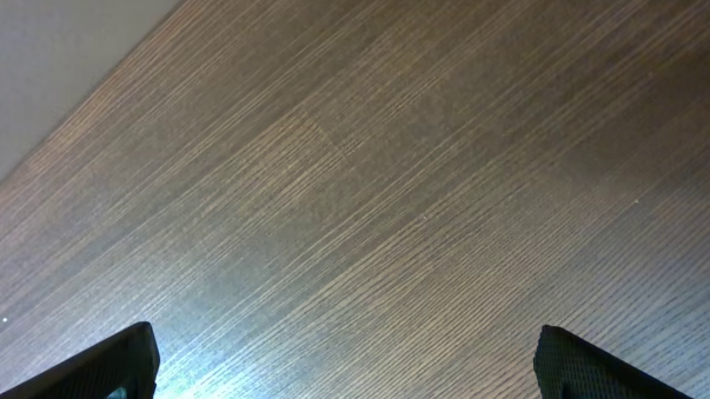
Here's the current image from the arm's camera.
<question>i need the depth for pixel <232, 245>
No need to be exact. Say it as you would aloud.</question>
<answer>twenty-eight centimetres</answer>
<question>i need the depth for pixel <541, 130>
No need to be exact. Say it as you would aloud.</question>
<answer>twenty-six centimetres</answer>
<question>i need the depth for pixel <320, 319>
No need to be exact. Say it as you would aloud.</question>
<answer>twenty-seven centimetres</answer>
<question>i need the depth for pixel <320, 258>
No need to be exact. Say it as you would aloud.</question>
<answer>twenty-seven centimetres</answer>
